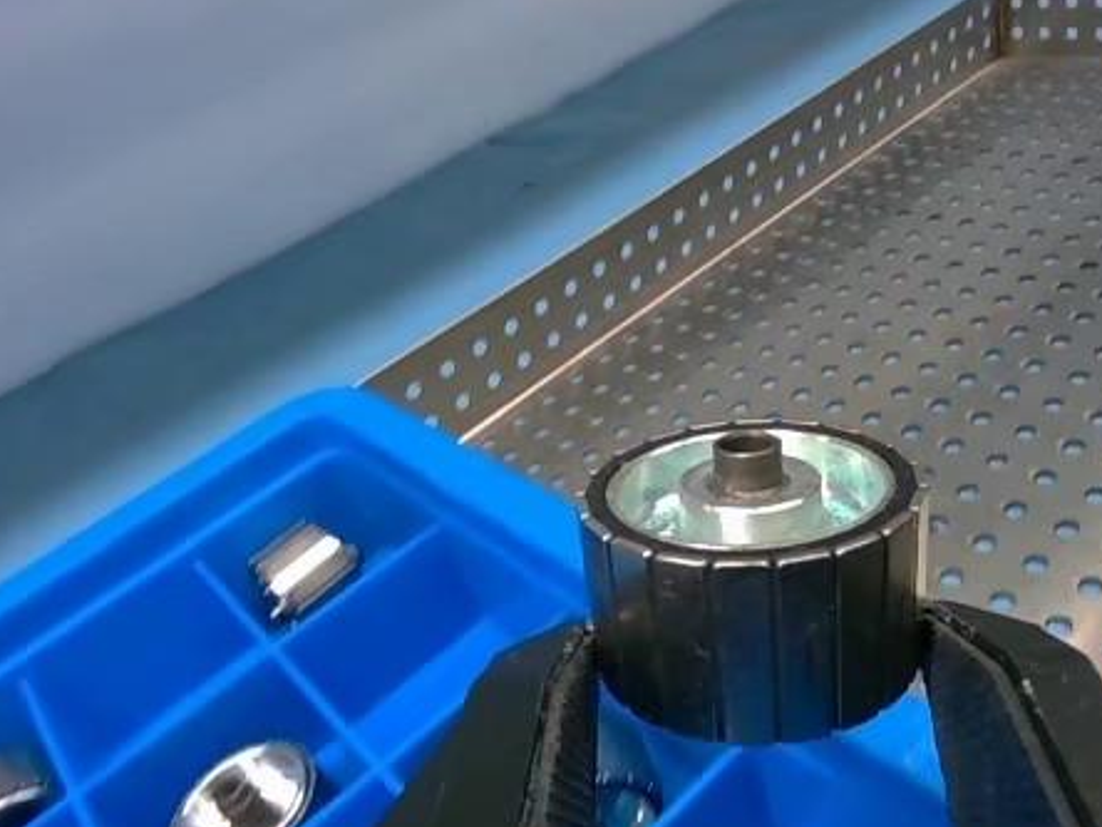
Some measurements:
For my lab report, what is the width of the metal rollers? Looks like 0.032 metres.
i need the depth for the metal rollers About 0.087 metres.
